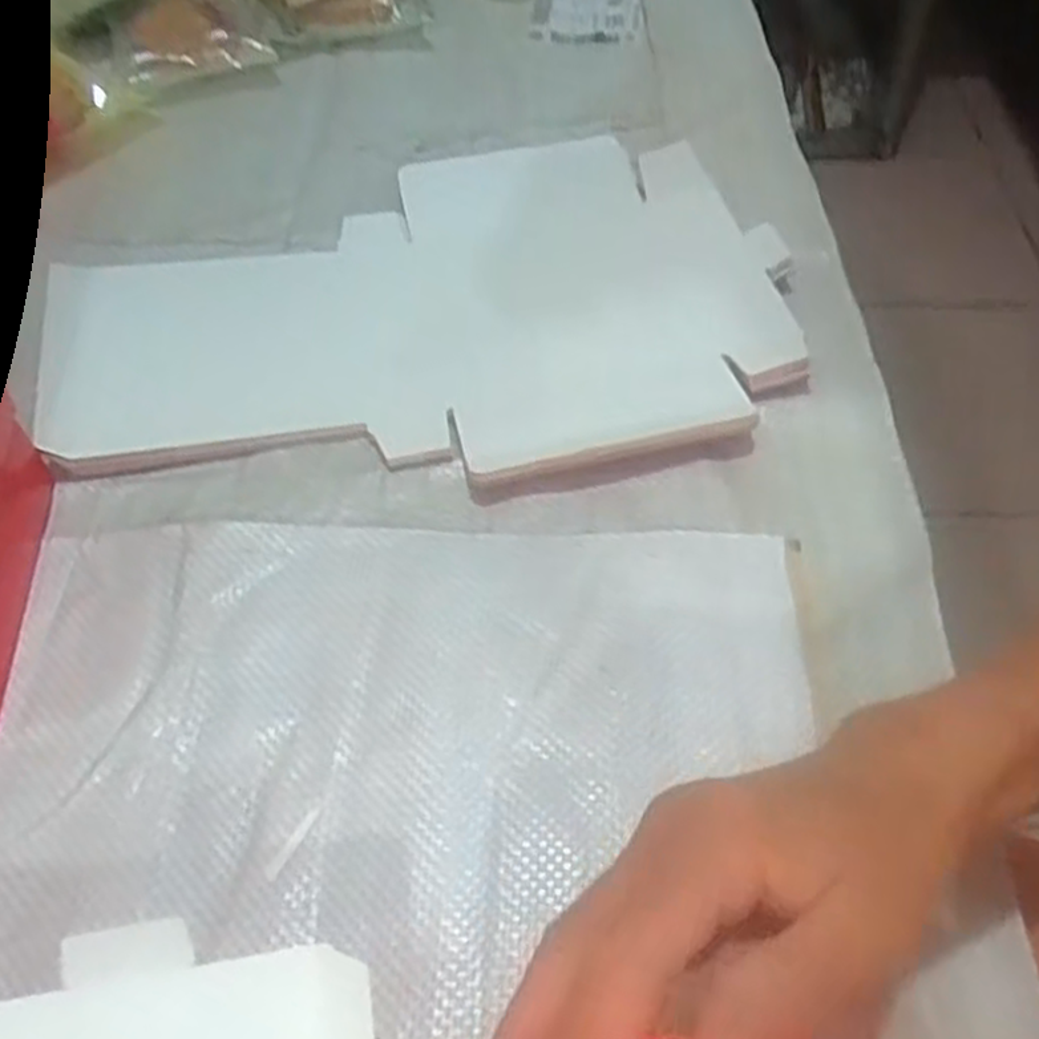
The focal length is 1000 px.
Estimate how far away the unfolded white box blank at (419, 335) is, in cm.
48.3
